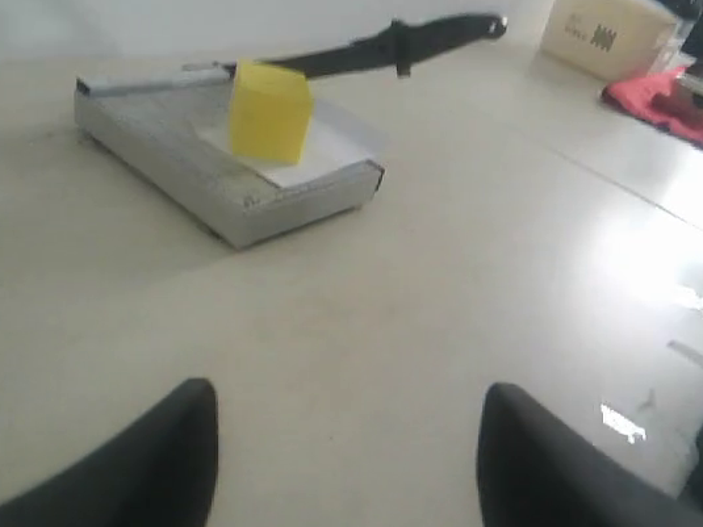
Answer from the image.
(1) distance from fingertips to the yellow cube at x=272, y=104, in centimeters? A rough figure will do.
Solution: approx 44 centimeters
